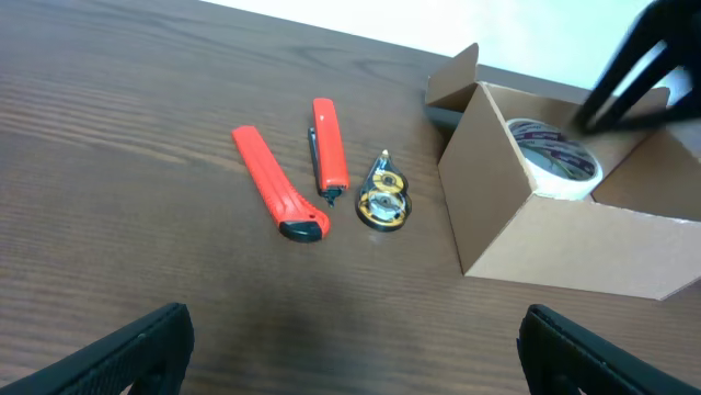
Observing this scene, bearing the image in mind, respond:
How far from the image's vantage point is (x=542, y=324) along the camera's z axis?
0.085 m

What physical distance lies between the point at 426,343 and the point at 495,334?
56mm

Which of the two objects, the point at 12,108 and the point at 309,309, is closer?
the point at 309,309

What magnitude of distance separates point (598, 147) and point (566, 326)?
0.351 metres

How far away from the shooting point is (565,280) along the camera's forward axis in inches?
11.34

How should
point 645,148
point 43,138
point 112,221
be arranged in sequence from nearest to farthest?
point 112,221 < point 43,138 < point 645,148

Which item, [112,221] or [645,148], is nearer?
[112,221]

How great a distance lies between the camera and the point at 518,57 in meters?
0.597

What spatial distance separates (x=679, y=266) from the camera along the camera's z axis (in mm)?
268

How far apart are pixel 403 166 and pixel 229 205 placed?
0.175 metres

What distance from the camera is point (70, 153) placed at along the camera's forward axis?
28.2cm

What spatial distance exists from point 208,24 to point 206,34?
0.030m

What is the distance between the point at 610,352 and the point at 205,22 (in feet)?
1.821

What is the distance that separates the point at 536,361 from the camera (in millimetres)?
87

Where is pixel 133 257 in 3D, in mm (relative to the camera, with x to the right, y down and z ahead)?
(-147, 39, 235)

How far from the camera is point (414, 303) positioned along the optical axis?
25.9 cm

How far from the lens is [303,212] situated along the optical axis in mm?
272

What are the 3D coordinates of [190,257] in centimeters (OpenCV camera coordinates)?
(-11.3, 4.0, 24.4)

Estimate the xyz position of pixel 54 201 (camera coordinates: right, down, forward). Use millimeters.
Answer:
(-213, 2, 250)

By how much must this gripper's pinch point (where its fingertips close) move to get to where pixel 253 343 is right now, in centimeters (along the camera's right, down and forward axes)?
(-6.0, 5.4, 11.9)

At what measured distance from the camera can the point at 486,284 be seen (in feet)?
0.932

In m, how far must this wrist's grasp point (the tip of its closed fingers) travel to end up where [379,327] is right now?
0.155

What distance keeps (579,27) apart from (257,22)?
1.652ft

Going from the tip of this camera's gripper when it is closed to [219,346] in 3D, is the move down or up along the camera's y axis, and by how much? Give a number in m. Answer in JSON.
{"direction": "down", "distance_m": 0.054}

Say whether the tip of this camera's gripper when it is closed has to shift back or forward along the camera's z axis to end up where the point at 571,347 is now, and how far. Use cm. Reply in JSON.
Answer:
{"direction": "back", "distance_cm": 2.2}

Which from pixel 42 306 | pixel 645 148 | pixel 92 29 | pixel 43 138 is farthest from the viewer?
pixel 92 29
